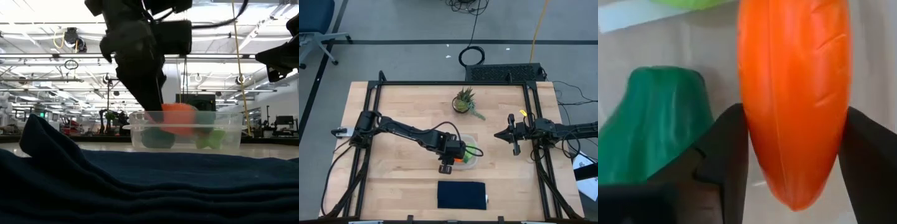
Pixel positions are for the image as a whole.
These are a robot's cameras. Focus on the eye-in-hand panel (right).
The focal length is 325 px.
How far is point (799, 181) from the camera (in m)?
0.098
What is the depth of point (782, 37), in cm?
9.2
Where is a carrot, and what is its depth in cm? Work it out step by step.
Location: (793, 84)
Edges: (738, 56), (851, 56)
Span in pixels = 851 − 738 = 113 px
Physical span ≈ 3.4 cm
Distance = focal length × physical span / span in pixels = 325 × 3.4 / 113 = 9.8 cm
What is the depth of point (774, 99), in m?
0.093
